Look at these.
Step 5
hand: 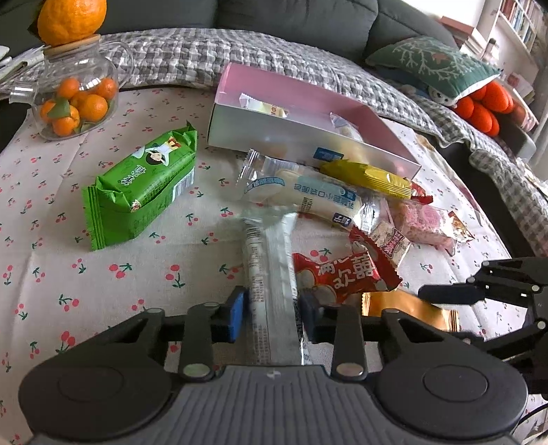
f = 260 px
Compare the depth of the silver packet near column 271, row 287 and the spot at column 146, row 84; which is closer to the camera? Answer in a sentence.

That would be the silver packet near column 271, row 287.

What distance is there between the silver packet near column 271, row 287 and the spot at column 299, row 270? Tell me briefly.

4.5 centimeters

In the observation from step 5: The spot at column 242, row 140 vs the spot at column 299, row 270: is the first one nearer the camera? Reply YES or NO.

NO

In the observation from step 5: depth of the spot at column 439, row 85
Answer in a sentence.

I'd say 61.0 centimeters.

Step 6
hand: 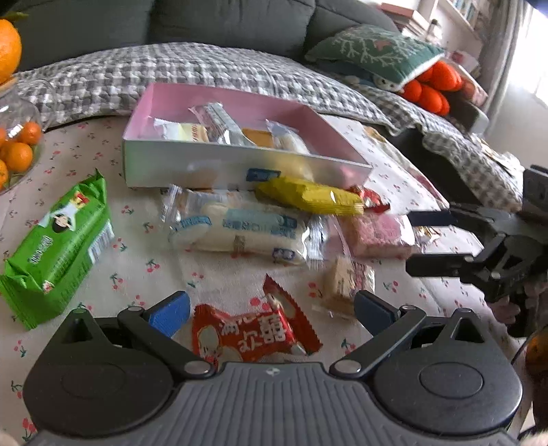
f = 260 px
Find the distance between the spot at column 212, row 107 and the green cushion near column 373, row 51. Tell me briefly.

Around 65.9 centimeters, point to point.

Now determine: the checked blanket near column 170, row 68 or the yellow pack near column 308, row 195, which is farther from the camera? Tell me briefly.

The checked blanket, I'd say.

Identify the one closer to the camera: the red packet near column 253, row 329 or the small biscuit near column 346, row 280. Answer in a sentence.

The red packet is the nearer one.

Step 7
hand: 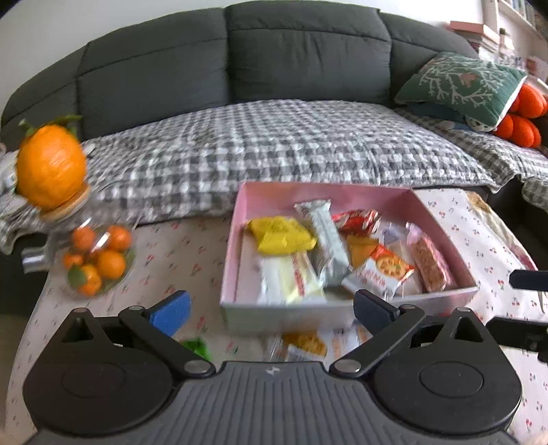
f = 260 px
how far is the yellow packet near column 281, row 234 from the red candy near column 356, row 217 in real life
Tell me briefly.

Somewhere around 10.5 centimeters.

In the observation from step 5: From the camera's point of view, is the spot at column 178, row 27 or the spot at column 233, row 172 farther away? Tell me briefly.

Looks like the spot at column 178, row 27.

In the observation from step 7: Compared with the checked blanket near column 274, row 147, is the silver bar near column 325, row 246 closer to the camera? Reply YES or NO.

YES

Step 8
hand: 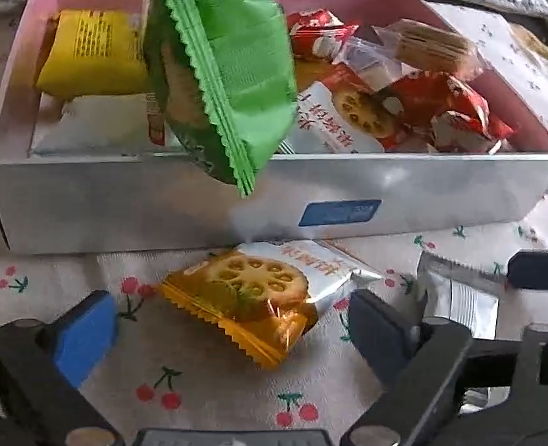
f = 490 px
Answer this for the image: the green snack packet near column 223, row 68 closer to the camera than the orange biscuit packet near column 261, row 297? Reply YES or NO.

YES

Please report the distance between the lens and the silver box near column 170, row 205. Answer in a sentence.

I'd say 16.2 centimeters.

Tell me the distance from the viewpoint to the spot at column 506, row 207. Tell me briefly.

Roughly 22.2 centimeters from the viewpoint.

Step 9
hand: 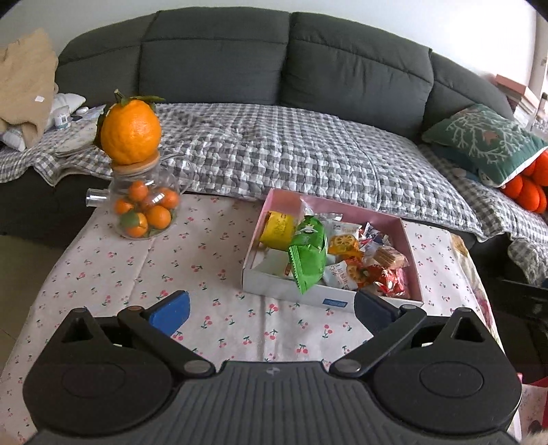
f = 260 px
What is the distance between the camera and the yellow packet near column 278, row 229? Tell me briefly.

Close to 40.6 centimeters.

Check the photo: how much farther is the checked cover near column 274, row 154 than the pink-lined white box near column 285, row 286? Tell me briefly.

Something like 18.2 centimeters.

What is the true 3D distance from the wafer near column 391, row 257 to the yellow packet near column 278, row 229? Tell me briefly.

About 18.0 centimeters.

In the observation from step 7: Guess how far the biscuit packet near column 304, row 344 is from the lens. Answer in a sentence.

The biscuit packet near column 304, row 344 sits about 20.9 centimeters away.

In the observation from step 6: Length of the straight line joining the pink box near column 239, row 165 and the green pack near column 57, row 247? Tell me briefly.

~15.9 centimeters

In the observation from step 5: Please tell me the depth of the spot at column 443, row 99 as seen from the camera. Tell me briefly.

Estimated at 67.5 centimeters.

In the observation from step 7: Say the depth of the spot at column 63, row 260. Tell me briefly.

Depth: 24.6 centimeters.

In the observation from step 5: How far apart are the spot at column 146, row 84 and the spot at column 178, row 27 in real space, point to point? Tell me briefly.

Looks like 53.3 centimeters.

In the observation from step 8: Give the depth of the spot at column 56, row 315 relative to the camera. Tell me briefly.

15.7 centimeters or so.

